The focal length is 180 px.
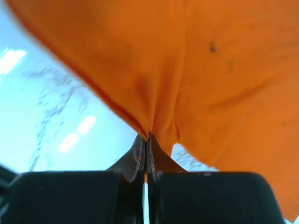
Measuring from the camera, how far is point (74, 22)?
162 millimetres

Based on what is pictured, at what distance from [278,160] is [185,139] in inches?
7.10

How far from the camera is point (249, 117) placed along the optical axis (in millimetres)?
246

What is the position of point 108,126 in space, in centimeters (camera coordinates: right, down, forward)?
(-4.5, 1.6, 20.4)

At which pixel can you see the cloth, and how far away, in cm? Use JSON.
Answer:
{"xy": [187, 70], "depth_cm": 20.3}

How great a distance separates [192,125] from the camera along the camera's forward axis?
22.6 centimetres

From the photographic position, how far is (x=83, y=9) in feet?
0.524

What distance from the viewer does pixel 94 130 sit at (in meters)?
0.201

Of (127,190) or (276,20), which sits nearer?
(127,190)

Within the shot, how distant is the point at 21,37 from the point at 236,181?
0.192m

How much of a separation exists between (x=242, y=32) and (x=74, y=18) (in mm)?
177

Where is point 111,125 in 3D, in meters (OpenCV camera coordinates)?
(-0.041, 0.015, 0.204)

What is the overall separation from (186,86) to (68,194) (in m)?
0.192

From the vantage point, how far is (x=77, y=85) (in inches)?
7.11

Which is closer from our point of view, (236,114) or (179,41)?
(179,41)

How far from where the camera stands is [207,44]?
0.199 m

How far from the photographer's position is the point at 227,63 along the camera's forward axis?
212mm

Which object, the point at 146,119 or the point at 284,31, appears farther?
the point at 284,31
